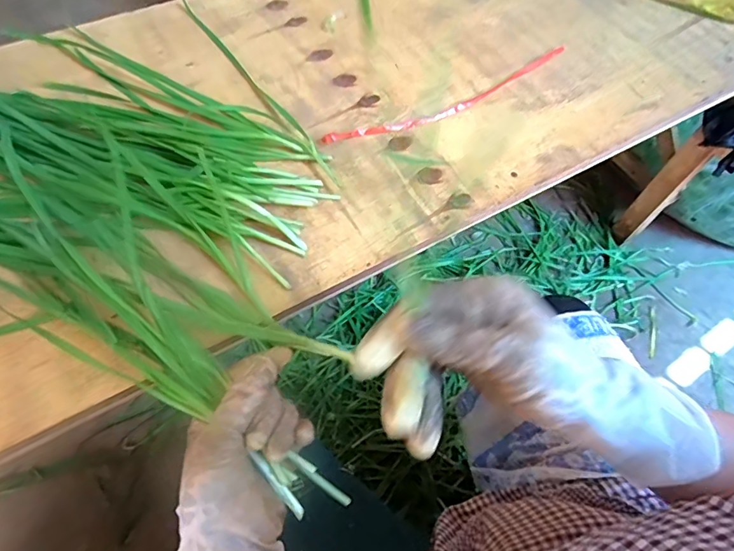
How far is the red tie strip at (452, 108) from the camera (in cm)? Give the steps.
Endpoints: (322, 142), (563, 50)
Real span ≈ 28.1 cm
Apparent span = √((563 - 322)² + (142 - 50)²) = 258 px
Focal length ≈ 480 px
Distance = focal length · real span / apparent span = 480 · 28.1 / 258 = 52.3 cm
